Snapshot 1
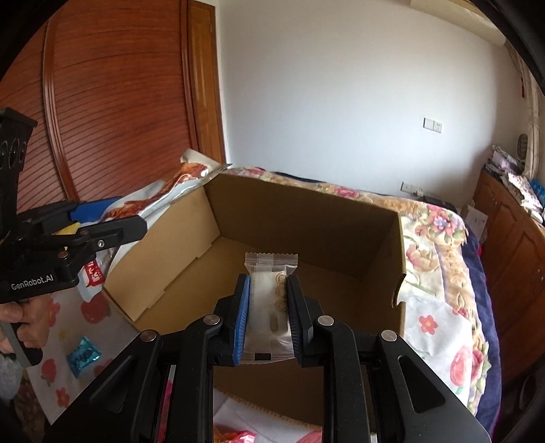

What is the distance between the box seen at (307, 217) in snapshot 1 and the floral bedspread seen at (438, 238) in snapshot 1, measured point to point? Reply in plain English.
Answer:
The box seen at (307, 217) in snapshot 1 and the floral bedspread seen at (438, 238) in snapshot 1 sit about 84 cm from each other.
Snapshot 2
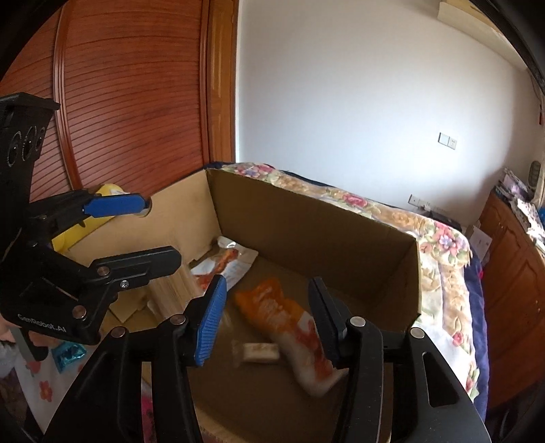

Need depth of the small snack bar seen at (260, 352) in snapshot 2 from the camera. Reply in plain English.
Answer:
The image puts the small snack bar seen at (260, 352) in snapshot 2 at a depth of 19 cm.
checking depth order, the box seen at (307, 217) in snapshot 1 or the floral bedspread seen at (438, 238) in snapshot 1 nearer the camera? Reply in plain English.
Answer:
Weighing the box seen at (307, 217) in snapshot 1 against the floral bedspread seen at (438, 238) in snapshot 1 for camera distance, the nearer is the box.
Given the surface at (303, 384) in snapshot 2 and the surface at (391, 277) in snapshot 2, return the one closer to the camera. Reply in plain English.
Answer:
Between the surface at (303, 384) in snapshot 2 and the surface at (391, 277) in snapshot 2, the one more in the foreground is the surface at (303, 384) in snapshot 2.
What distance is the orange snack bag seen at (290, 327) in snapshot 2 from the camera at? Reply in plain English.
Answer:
The orange snack bag seen at (290, 327) in snapshot 2 appears at a camera distance of 21 cm.
